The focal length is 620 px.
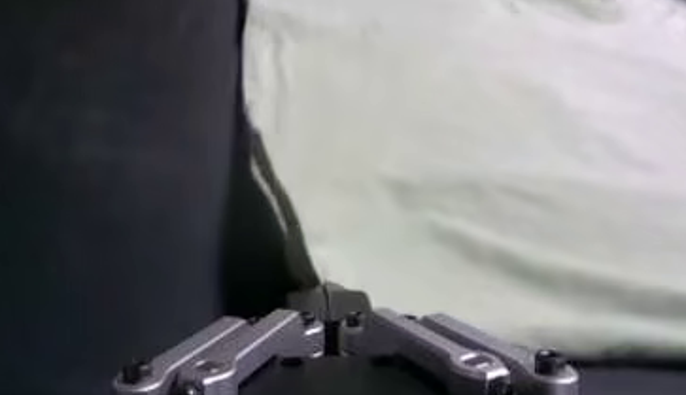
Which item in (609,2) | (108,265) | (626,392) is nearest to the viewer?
(108,265)

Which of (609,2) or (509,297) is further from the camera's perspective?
(609,2)

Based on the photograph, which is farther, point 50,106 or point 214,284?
point 50,106

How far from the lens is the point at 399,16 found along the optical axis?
1.614ft

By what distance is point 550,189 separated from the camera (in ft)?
1.217

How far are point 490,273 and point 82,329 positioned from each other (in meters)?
0.187

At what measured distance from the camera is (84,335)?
22.8cm

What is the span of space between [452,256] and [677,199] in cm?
18.0

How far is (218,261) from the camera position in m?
0.271

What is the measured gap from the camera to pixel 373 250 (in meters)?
0.301

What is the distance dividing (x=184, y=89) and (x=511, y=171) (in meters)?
0.198

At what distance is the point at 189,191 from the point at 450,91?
20.9cm

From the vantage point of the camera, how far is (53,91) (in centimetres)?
32.0

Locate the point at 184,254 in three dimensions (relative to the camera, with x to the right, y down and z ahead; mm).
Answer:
(-69, 24, 268)

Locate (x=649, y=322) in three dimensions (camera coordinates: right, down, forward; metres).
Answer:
(0.146, 0.059, 0.311)

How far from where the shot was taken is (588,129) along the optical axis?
1.439ft

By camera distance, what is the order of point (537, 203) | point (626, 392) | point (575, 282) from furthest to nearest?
point (537, 203), point (575, 282), point (626, 392)

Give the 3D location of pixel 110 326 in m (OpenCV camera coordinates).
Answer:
(-0.089, 0.049, 0.234)

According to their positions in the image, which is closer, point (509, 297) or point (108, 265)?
point (108, 265)

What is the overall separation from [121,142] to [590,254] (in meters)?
0.250

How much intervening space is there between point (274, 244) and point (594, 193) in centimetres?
20.4

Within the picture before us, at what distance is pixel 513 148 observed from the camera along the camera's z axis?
15.62 inches

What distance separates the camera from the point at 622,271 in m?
0.331
